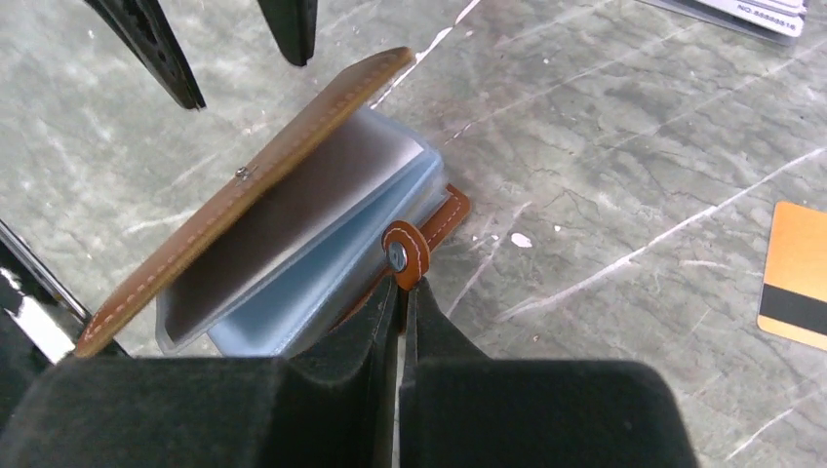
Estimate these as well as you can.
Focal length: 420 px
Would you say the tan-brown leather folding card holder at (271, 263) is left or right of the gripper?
Left.
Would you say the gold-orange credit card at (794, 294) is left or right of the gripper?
Right.
